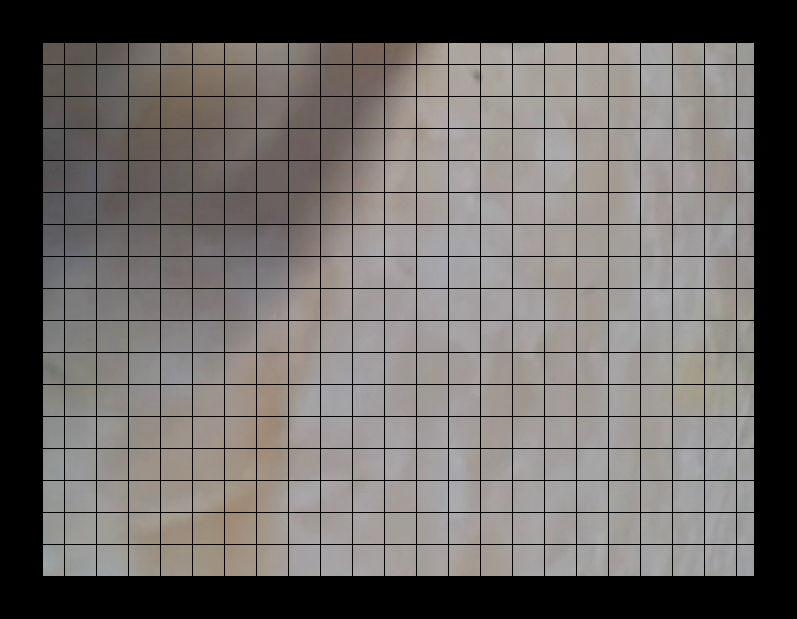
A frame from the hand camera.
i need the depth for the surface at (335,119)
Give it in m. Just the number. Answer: 0.136
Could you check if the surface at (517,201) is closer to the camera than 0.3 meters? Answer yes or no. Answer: yes
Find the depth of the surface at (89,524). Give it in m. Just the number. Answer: 0.104
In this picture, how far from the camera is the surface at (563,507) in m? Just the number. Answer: 0.207
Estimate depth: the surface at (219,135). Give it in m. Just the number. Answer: 0.118
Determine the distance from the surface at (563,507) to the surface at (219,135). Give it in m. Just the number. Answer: 0.133
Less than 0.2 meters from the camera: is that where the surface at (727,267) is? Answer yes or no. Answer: no
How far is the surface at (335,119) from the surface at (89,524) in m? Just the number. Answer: 0.072
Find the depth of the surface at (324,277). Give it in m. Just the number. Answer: 0.136
